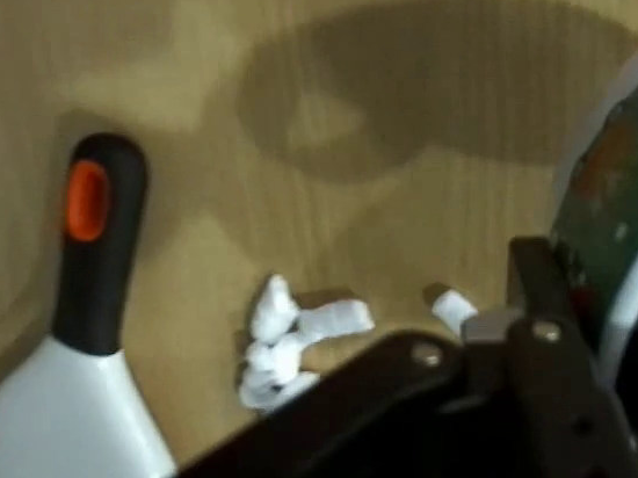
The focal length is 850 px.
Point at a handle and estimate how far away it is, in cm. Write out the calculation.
Pixel: (102, 180)
Endpoints: (62, 238), (135, 249)
Apparent size = √((135 − 62)² + (249 − 238)²) = 74 px
Physical size ≈ 3.2 cm
Depth = focal length × physical size ÷ apparent size = 850 × 3.2 ÷ 74 = 36.8 cm
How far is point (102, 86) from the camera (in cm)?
37.0
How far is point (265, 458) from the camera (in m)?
0.098
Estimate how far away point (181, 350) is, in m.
0.401
